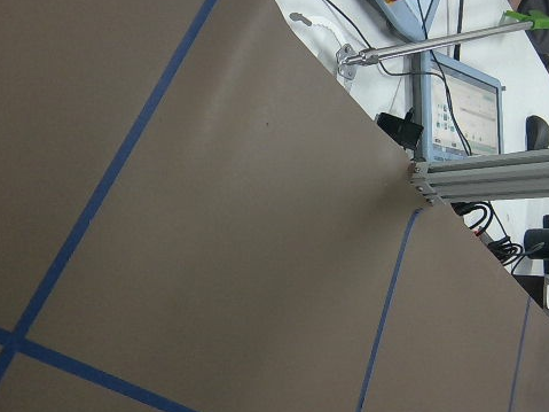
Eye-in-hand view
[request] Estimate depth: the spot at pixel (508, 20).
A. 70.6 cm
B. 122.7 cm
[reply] B.
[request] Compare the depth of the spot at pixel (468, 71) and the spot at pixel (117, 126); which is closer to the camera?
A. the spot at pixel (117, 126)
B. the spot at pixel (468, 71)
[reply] A.
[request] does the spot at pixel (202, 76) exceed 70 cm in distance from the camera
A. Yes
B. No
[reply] B.
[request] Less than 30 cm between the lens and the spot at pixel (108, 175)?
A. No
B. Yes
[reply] A.
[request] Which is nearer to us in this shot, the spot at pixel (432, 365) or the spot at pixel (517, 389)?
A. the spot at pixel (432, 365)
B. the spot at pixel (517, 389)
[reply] A.
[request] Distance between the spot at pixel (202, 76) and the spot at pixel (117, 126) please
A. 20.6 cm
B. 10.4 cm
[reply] B.
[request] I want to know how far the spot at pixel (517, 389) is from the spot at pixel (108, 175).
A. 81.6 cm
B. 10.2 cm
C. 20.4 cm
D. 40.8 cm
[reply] A.
